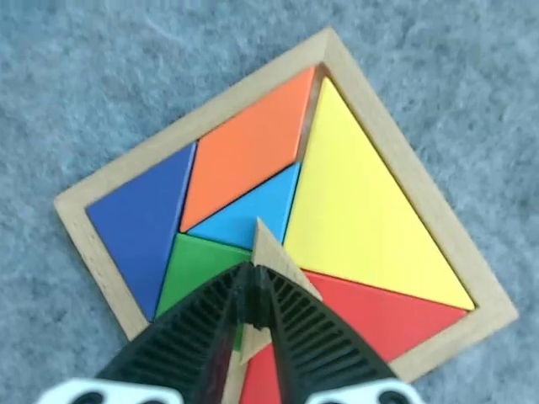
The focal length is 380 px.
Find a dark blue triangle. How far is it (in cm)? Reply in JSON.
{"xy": [136, 219], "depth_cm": 13.5}
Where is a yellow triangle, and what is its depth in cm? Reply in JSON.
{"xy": [356, 231], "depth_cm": 13.0}
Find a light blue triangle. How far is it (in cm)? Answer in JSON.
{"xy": [232, 225], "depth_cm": 13.2}
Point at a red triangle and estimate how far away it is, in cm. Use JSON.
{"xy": [393, 321], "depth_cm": 12.9}
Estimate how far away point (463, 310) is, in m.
0.128
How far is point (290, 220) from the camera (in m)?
0.131
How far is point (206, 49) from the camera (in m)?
0.146
